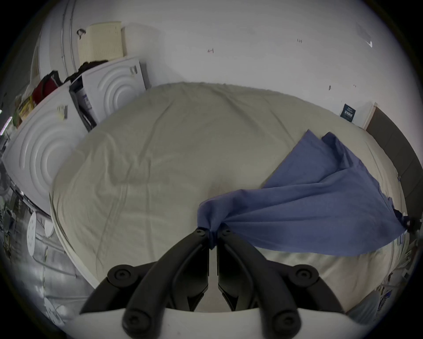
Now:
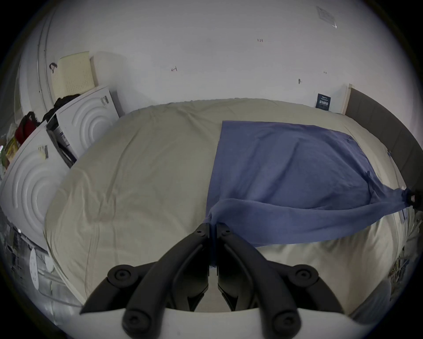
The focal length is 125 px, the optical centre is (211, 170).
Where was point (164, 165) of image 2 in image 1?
[208, 136]
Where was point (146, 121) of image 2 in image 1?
[179, 94]
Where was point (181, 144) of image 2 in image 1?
[223, 120]
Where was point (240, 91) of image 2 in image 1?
[273, 85]
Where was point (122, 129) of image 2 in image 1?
[153, 99]
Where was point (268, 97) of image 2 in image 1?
[298, 96]
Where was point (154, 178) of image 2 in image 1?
[198, 146]
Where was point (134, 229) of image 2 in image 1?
[175, 194]
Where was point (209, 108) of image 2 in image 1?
[245, 94]
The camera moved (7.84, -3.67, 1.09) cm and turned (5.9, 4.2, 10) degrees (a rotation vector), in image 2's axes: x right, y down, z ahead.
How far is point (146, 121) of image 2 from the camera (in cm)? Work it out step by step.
Same point in image 1: (179, 94)
Lens distortion: too large to triangulate
Estimated depth ≈ 57.7 cm
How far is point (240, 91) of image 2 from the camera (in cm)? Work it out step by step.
Same point in image 1: (273, 85)
Lens distortion: too large to triangulate
Estimated depth ≈ 82.4 cm
